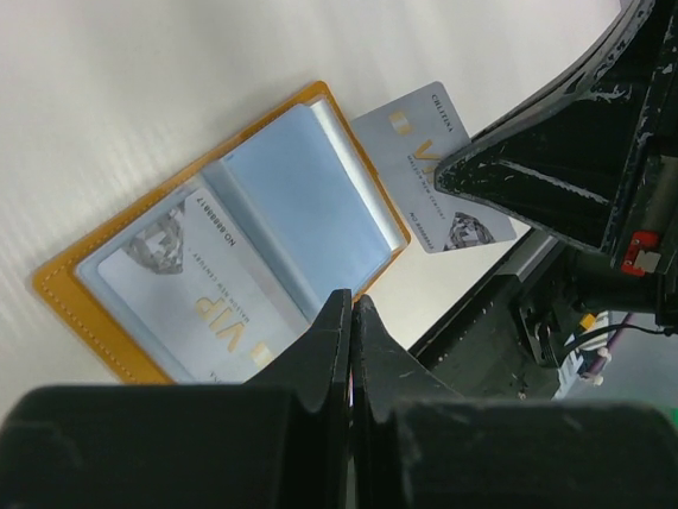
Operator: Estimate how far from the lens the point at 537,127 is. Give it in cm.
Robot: 17 centimetres, roughly.
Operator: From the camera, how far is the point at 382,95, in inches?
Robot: Somewhere near 11 inches.
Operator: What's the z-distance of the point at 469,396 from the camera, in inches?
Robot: 12 inches.
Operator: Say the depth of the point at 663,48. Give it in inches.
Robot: Maybe 5 inches.
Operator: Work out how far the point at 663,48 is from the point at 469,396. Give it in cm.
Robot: It's about 24 centimetres.
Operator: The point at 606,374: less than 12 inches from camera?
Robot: No
